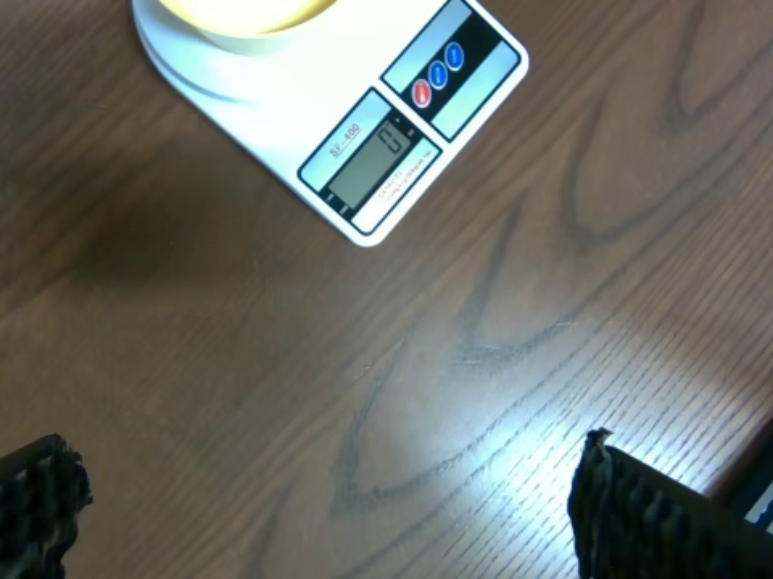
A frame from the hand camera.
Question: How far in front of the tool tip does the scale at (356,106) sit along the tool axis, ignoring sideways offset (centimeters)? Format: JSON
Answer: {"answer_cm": 24.1}

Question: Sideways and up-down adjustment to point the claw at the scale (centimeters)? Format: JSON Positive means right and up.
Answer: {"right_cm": 1.4, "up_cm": 3.5}

